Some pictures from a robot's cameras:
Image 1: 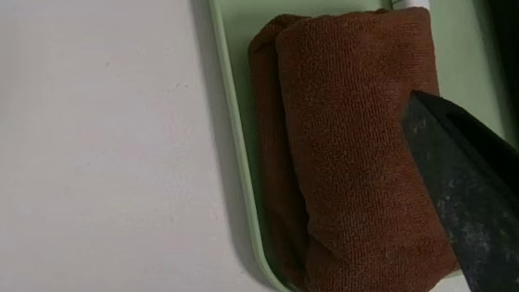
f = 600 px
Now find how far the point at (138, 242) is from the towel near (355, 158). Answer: around 10.7 cm
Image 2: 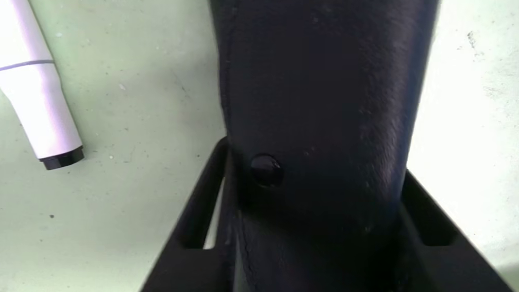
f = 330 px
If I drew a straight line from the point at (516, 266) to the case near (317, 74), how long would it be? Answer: around 14.5 cm
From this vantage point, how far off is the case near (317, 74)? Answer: around 8.7 cm
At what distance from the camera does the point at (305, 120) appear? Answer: around 9.1 cm
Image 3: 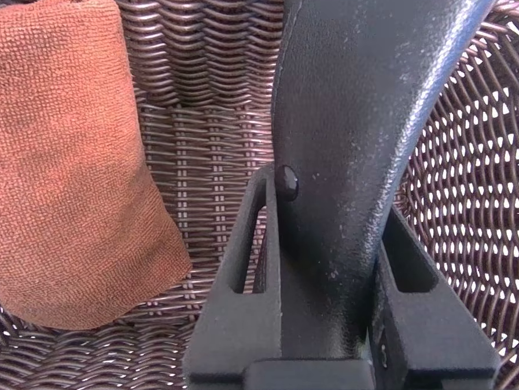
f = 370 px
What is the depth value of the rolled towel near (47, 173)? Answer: around 13.5 cm
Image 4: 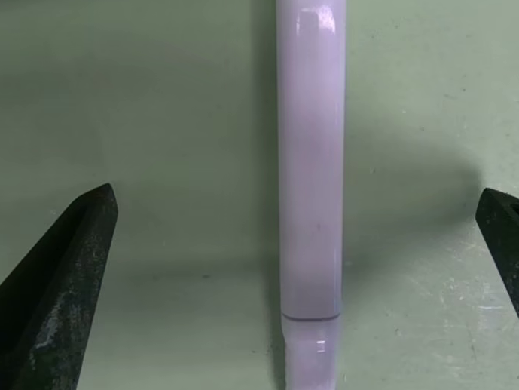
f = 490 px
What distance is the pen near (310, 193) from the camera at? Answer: around 11.6 cm
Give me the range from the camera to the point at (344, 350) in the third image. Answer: around 9.3 cm
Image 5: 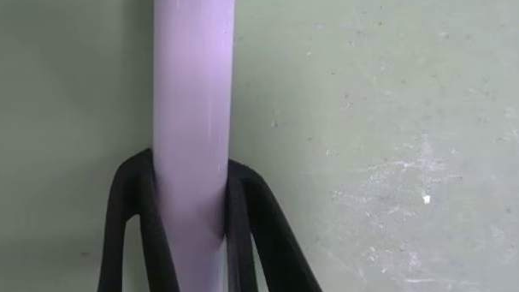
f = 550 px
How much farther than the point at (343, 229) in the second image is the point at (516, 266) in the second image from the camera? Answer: around 5.3 cm
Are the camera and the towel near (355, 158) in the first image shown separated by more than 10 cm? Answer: yes
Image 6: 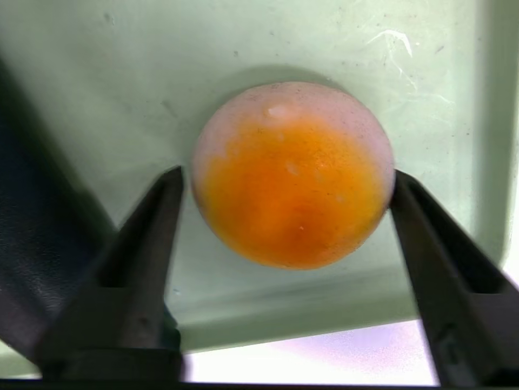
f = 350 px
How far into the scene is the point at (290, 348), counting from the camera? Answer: around 18.9 cm
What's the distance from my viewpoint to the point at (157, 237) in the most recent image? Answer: around 9.3 cm
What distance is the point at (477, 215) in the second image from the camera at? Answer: around 14.3 cm
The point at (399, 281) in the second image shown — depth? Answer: around 9.1 cm
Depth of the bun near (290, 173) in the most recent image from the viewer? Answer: around 9.1 cm
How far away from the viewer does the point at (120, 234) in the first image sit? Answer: around 28.0 cm
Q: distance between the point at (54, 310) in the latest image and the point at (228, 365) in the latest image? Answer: around 11.0 cm
